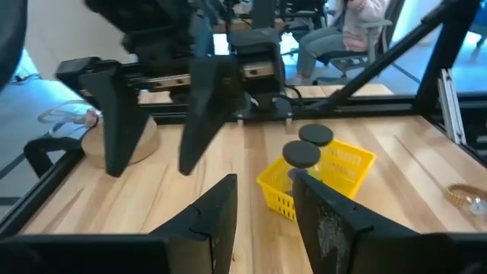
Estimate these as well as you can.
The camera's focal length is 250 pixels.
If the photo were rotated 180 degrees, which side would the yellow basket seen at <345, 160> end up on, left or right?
Left.
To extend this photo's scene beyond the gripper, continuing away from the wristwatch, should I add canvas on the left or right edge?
Left.
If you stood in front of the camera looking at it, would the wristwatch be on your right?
No.
